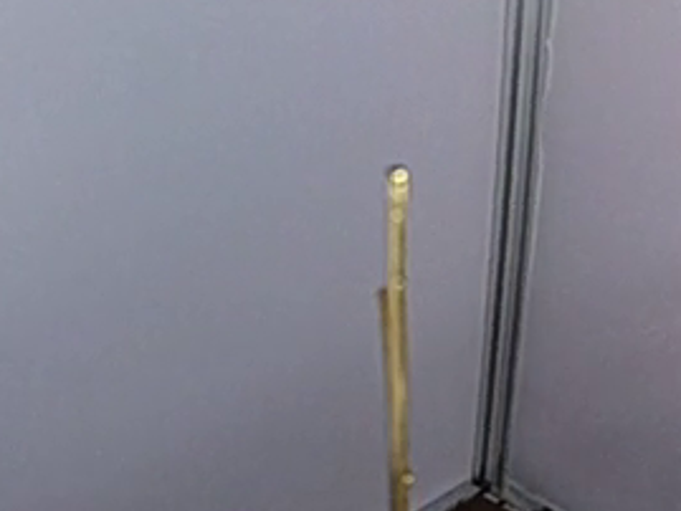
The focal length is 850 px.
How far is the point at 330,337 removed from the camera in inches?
30.22

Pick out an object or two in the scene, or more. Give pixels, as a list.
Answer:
- star (396,489)

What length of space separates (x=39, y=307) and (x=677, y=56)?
56.6 cm

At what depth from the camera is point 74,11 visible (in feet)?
1.74

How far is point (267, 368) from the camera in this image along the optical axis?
0.73 metres

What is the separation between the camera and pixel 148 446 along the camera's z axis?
2.175 feet

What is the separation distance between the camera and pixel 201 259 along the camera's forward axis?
0.65 m

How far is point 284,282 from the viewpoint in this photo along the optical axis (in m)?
0.72

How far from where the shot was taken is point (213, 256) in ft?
2.17

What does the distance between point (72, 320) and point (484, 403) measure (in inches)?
20.70

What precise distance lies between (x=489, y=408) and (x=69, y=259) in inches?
21.56

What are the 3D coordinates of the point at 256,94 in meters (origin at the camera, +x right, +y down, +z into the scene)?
(-0.064, -0.123, 0.646)

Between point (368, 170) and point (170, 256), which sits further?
point (368, 170)

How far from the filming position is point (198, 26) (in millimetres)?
595

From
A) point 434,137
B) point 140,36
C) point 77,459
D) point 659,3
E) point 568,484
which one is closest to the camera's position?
point 140,36

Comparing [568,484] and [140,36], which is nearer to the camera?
[140,36]

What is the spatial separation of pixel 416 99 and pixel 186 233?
0.25m

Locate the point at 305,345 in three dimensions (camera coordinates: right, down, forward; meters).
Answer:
(-0.031, 0.079, 0.749)
